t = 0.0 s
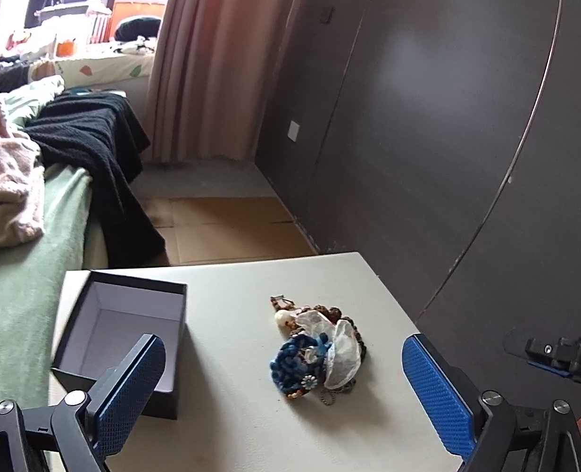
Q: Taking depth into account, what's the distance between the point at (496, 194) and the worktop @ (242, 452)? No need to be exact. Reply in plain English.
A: Looks like 68 cm.
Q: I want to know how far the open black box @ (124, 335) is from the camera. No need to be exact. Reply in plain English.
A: It's 25 cm away.
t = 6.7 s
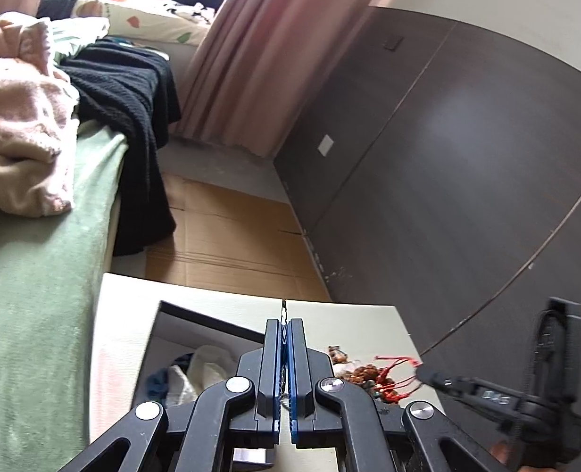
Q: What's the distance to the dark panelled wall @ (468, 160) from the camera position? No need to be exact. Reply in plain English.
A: 72 cm.
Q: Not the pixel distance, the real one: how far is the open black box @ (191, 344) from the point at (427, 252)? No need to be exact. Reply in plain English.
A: roughly 75 cm
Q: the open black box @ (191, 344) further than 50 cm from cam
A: no
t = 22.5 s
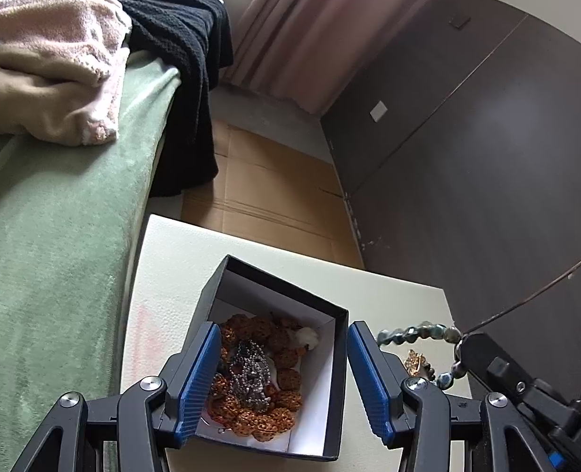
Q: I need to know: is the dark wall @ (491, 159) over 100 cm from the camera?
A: no
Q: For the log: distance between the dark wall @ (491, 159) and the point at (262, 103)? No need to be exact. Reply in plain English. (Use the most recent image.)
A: roughly 116 cm
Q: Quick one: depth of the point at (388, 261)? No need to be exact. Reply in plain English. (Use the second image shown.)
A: That's 92 cm.
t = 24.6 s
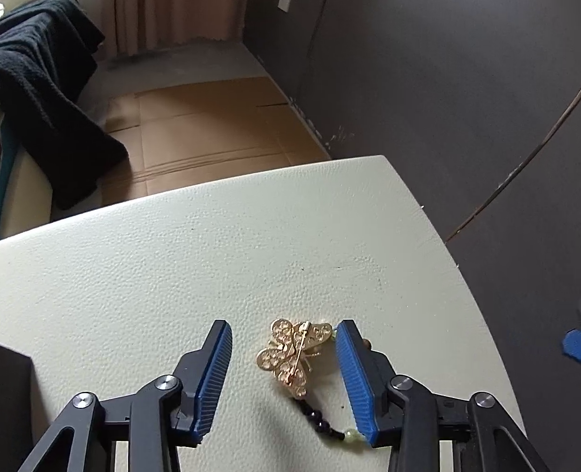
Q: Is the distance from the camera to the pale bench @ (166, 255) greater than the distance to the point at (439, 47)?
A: no
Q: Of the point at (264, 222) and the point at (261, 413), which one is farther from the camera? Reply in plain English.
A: the point at (264, 222)
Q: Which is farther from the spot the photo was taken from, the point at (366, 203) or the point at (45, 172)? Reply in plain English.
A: That's the point at (45, 172).
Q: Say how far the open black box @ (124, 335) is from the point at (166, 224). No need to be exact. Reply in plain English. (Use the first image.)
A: About 96 cm, straight-line.
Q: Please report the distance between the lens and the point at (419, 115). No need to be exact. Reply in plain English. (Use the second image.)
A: Approximately 90 cm.
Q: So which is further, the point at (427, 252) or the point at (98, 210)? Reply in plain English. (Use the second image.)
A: The point at (427, 252) is the more distant one.
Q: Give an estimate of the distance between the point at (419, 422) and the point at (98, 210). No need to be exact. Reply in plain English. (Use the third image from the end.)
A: approx 40 cm
